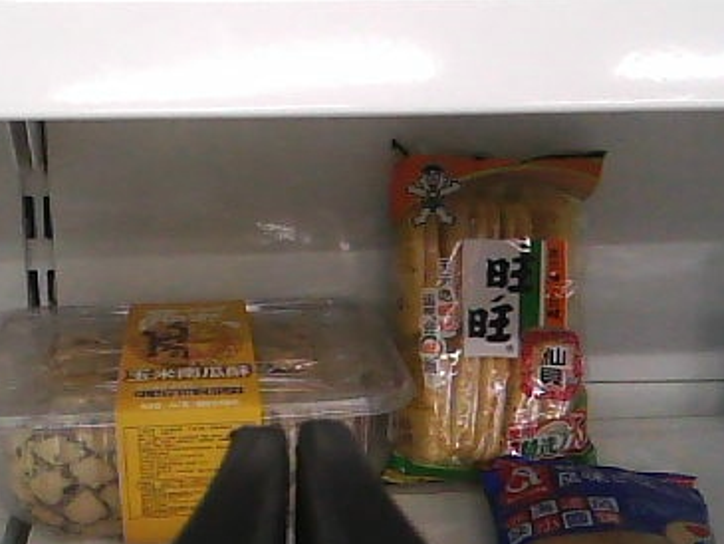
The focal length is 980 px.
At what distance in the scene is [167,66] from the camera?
0.731ft

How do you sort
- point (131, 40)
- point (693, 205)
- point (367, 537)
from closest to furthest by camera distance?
point (367, 537) < point (131, 40) < point (693, 205)

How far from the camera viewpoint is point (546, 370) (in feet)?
1.94

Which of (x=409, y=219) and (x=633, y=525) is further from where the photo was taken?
(x=409, y=219)

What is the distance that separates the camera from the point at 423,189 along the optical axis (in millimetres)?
592

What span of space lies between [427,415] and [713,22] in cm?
37.1

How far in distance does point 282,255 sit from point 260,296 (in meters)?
0.03

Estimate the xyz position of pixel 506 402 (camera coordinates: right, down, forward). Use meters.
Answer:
(0.086, 0.077, 0.591)

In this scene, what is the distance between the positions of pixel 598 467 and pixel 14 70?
42.7cm

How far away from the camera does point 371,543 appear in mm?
88

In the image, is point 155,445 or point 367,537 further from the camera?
point 155,445

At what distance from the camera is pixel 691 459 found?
25.27 inches

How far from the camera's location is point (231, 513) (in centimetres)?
9.3

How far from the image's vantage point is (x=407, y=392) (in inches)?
20.38

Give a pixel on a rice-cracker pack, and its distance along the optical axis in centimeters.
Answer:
(488, 312), 58.8 centimeters

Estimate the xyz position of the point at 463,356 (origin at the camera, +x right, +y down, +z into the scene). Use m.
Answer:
(0.060, 0.050, 0.586)

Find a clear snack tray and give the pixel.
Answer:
(177, 404)

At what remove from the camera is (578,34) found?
0.782 ft

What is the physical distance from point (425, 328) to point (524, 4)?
14.18 inches
